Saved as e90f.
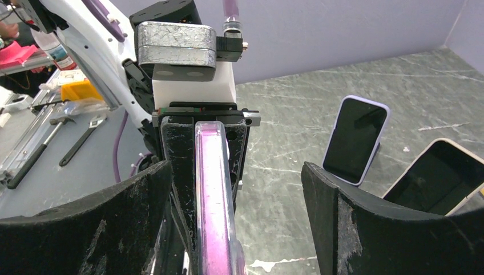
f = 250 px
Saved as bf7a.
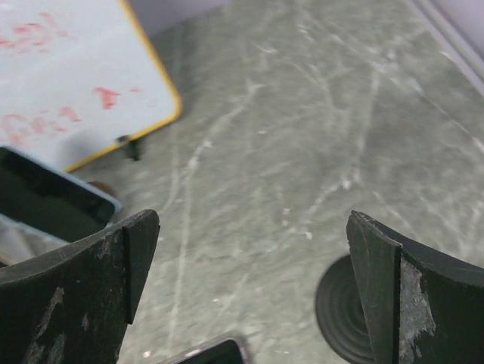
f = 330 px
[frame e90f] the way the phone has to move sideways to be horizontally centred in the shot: left.
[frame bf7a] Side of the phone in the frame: left.
